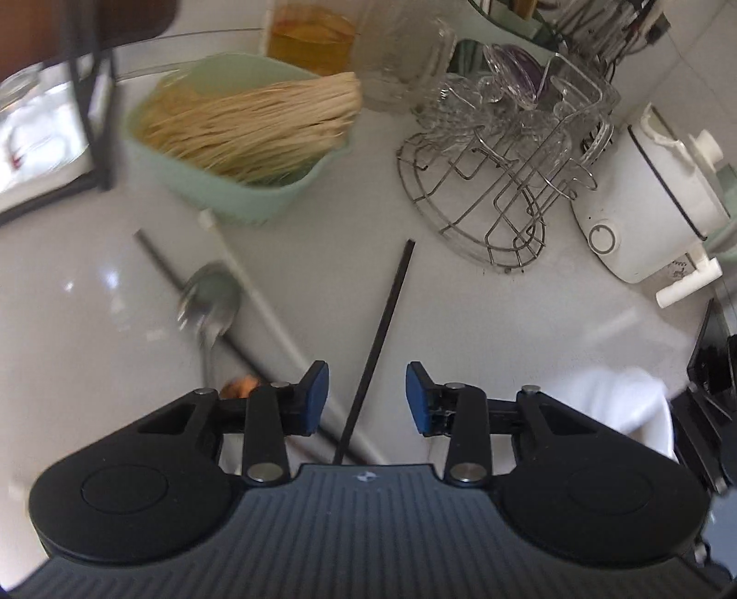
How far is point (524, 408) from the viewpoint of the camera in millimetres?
82

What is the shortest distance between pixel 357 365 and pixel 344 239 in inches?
3.54

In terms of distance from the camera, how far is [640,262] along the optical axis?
1.042 ft

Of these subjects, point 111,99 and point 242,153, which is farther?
point 111,99

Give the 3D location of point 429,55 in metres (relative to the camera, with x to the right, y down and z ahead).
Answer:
(0.056, -0.210, 0.255)

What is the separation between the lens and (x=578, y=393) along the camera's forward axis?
0.840ft

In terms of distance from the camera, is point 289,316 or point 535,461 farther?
point 289,316

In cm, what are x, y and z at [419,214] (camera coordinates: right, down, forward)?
(4.3, -6.2, 27.9)

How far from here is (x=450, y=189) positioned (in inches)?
12.04

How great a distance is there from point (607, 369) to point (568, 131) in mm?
243

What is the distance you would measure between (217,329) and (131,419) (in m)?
0.076

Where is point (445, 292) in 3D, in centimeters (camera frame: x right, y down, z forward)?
(5.8, 0.2, 25.3)

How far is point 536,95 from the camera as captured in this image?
0.213 m

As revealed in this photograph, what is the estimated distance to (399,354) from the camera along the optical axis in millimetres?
220

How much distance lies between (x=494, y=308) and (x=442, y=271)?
5.2 cm

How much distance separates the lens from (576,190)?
0.372 meters

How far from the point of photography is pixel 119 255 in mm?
183

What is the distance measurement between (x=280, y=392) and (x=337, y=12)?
293mm

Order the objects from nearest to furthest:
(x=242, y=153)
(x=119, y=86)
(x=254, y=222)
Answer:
(x=242, y=153) → (x=254, y=222) → (x=119, y=86)

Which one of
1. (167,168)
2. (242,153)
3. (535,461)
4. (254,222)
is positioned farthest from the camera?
(254,222)

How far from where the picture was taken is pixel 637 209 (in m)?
0.283

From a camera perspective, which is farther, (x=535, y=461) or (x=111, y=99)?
(x=111, y=99)

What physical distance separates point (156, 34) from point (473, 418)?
0.308 metres
